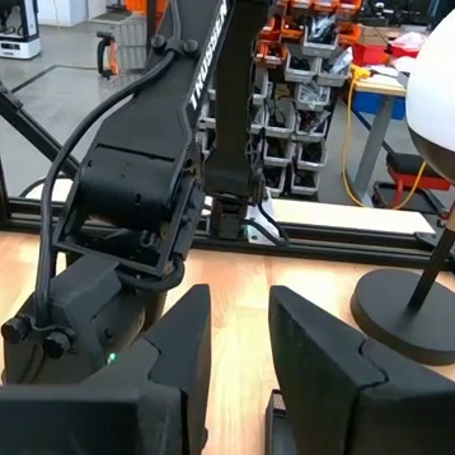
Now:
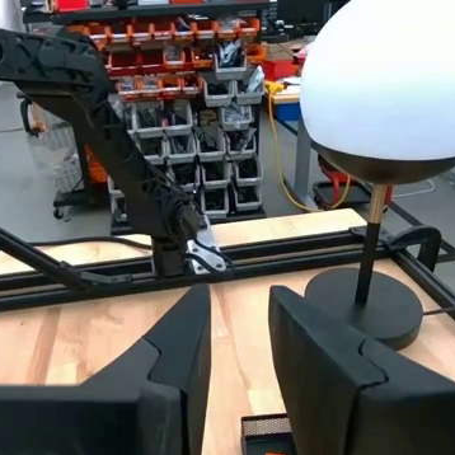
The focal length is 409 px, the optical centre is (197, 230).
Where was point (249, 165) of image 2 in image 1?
[314, 149]
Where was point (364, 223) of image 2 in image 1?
[431, 230]
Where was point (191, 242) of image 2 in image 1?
[253, 209]
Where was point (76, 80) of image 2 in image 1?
moved
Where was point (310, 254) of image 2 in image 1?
[368, 249]
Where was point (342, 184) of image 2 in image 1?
[406, 189]
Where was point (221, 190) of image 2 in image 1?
[280, 168]
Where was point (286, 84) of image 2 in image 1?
[373, 72]
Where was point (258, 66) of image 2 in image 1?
[348, 48]
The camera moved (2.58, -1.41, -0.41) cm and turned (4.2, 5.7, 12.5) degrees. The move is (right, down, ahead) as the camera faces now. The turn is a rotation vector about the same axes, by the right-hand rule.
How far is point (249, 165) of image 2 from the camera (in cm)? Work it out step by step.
Same point in image 1: (314, 149)
Lens distortion: small
With the camera's turn undone = (314, 149) rotated by (-4.2, -5.7, -12.5) degrees = (254, 163)
Shift in x = 254 - 249 = 5 px, too small to triangulate
Depth by eye ≈ 228.2 cm
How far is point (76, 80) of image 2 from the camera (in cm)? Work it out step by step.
Same point in image 1: it moved, so can't triangulate
Depth by eye ≈ 38.3 cm
